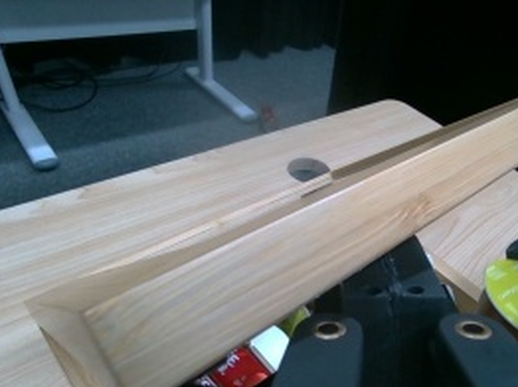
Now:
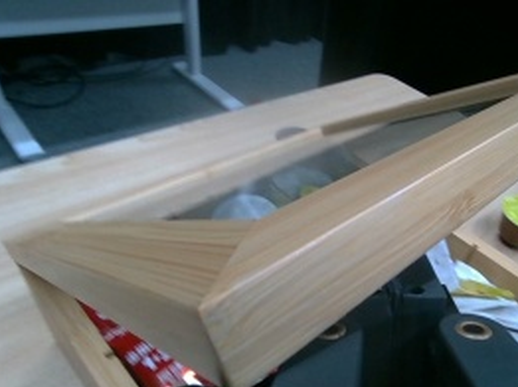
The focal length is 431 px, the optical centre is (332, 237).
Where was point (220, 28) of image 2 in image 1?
[232, 32]
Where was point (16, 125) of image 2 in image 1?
[31, 129]
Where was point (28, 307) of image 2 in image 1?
[44, 351]
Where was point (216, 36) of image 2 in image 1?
[228, 40]
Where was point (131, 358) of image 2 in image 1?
out of view
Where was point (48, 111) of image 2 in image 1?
[62, 115]
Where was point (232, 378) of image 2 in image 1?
on the gripper
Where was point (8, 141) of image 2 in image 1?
[23, 145]
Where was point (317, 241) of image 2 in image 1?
moved
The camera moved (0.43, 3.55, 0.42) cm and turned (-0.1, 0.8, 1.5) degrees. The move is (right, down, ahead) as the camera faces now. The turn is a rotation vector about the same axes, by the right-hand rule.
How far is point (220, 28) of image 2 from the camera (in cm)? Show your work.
Same point in image 1: (232, 32)
Lens distortion: small
Corrected for the turn = (232, 32) rotated by (0.1, -0.8, -1.5) degrees = (220, 33)
Parallax in y = 33 - 28 = 5 px, too small to triangulate
Depth by eye ≈ 217.7 cm
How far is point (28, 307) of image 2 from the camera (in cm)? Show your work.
Same point in image 1: (44, 351)
Lens distortion: small
Corrected for the turn = (44, 351) rotated by (0.1, -0.8, -1.5) degrees = (38, 359)
Parallax in y = 359 - 307 = 52 px
Pixels from centre = 359 - 237 = 122 px
Depth = (focal length * move down - pixels from centre * move ahead) / parallax = (431 * 3.55 - 122 * 0.42) / 52 = (1530.05 - 51.24) / 52 = 1478.81 / 52 = 28.4 cm
